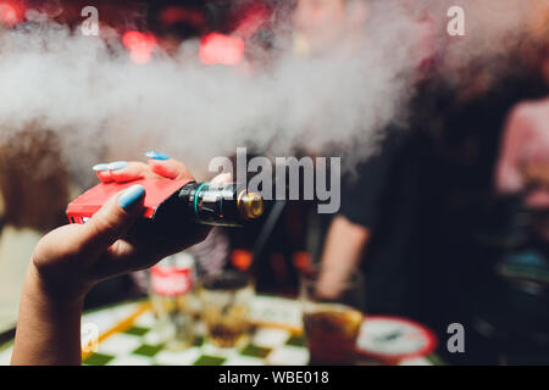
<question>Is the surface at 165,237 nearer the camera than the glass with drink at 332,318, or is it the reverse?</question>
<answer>The surface at 165,237.</answer>
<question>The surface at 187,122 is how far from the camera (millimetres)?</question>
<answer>Approximately 789 mm.</answer>
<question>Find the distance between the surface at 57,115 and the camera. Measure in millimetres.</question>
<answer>Approximately 702 mm.</answer>
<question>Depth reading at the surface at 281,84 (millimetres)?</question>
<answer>Approximately 888 mm.</answer>
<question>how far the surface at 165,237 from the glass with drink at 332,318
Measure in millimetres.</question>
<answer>Approximately 264 mm.</answer>
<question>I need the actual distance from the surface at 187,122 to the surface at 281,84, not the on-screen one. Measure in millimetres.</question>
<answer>Approximately 185 mm.</answer>
